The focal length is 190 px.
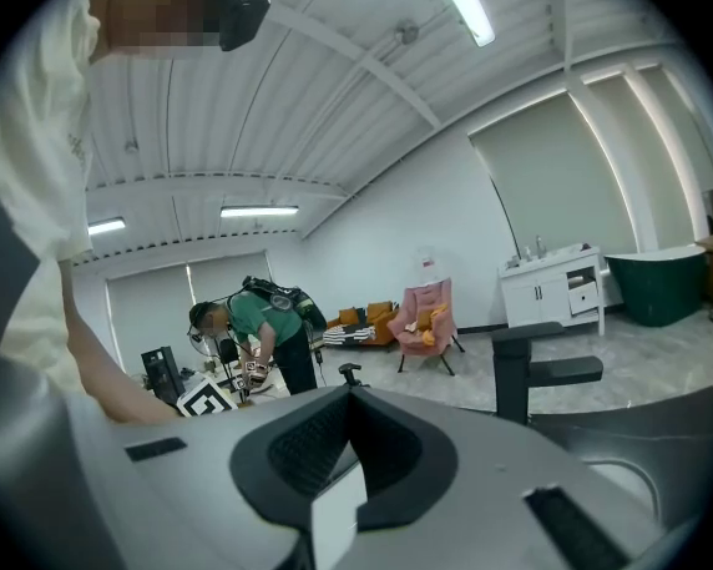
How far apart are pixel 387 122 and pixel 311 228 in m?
3.02

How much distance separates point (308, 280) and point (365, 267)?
1929 millimetres

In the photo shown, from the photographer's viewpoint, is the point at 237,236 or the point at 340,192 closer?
the point at 340,192

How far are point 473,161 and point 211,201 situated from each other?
3855 millimetres

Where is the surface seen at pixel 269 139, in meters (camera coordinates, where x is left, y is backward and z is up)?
(0.991, -1.732, 1.718)

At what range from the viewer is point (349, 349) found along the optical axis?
3.54m

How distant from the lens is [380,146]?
8.210 feet

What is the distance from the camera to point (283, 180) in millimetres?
2552

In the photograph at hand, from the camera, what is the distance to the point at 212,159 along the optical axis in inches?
63.10

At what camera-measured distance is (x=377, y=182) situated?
3.12 metres

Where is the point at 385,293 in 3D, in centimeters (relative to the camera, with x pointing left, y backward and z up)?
(-54.9, -345.8, -16.2)

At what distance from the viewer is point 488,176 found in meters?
1.97

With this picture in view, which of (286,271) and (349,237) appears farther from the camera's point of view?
(286,271)

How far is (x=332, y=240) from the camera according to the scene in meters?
4.19

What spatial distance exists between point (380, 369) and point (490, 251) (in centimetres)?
212.3

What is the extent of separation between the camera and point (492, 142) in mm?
1804

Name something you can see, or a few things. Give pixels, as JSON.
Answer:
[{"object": "black faucet", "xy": [534, 372]}]
